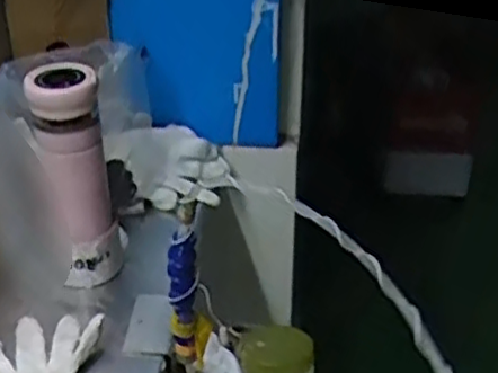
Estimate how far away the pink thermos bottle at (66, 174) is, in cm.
79.3
